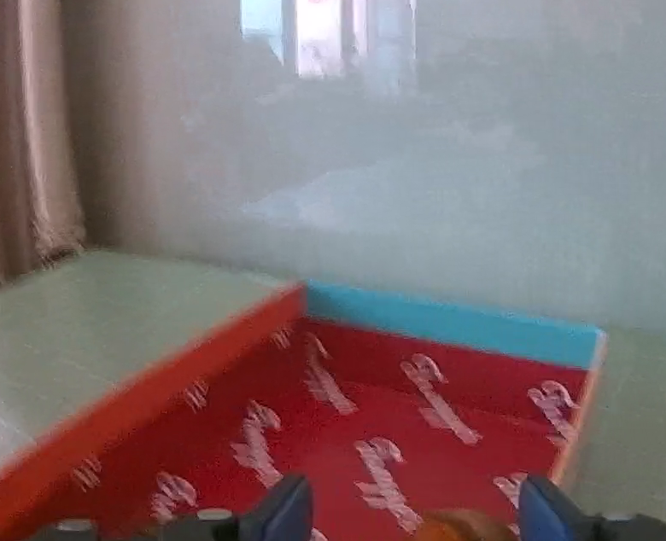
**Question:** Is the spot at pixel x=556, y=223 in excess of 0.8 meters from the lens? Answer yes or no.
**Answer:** No

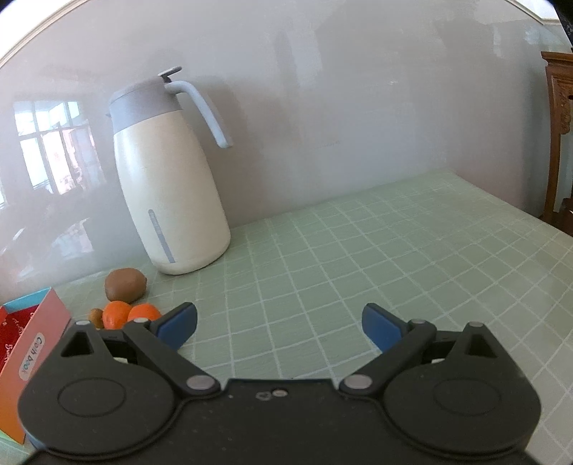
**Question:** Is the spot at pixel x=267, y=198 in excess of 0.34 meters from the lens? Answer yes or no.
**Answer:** Yes

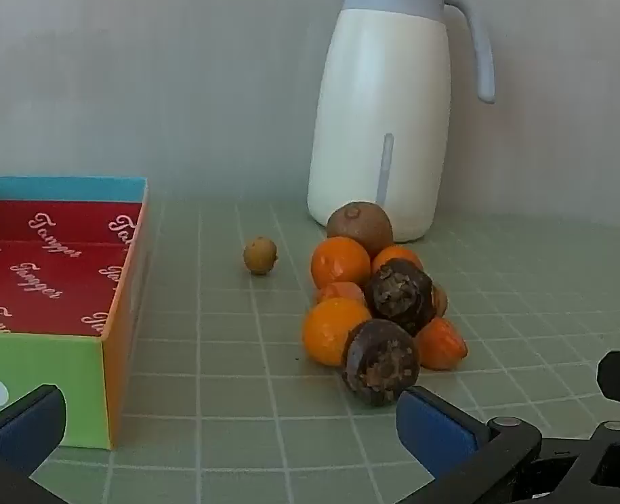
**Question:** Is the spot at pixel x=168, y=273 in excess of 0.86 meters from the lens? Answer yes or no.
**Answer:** No

